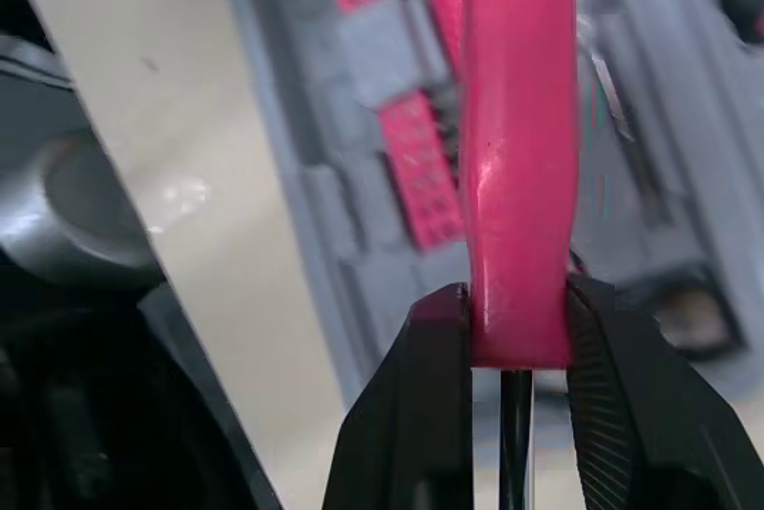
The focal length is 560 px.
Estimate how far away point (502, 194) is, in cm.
8.9
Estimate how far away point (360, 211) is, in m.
0.177
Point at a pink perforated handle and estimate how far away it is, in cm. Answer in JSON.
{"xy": [520, 134], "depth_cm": 8.9}
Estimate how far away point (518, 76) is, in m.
0.090
